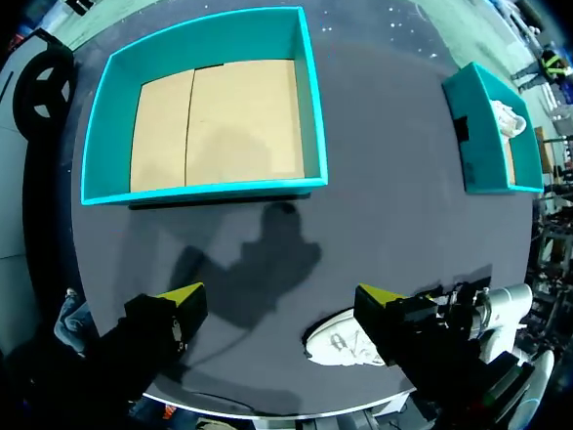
Query: Is distance camera to the shoe at pixel [341, 344] smaller than 20 centimetres? True or false?
Result: False
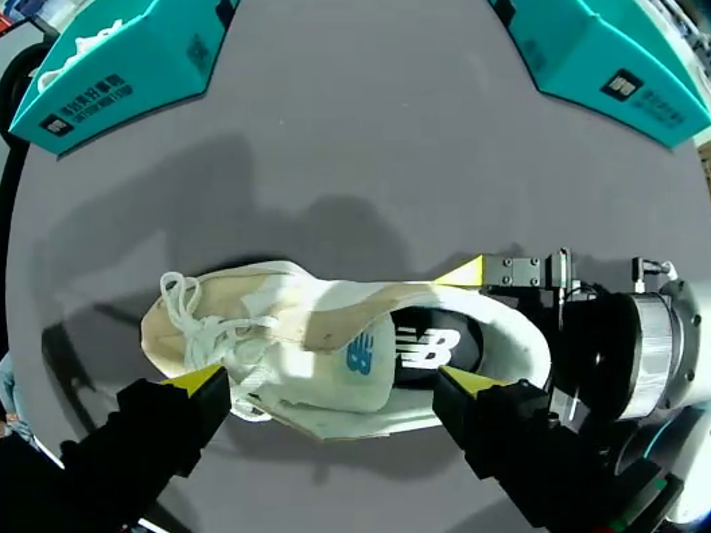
Query: Is distance camera to the point at [474, 100] smaller than 50 centimetres? True or false?
Result: True
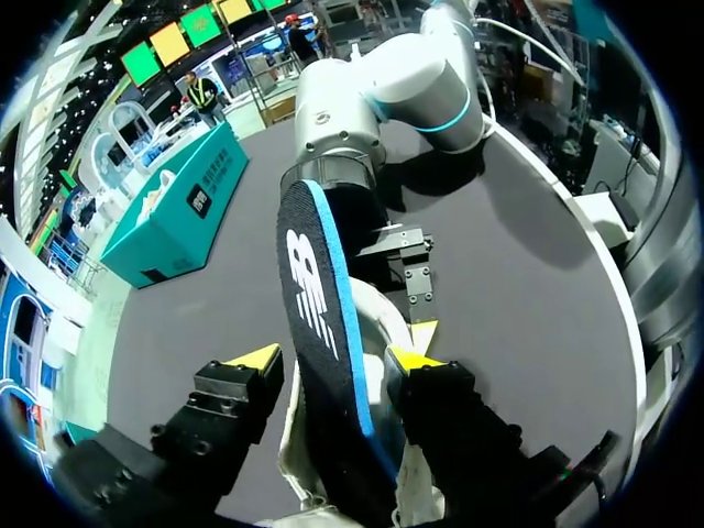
Query: Is distance camera to the point at [149, 309] smaller than 20 centimetres? True or false?
Result: False
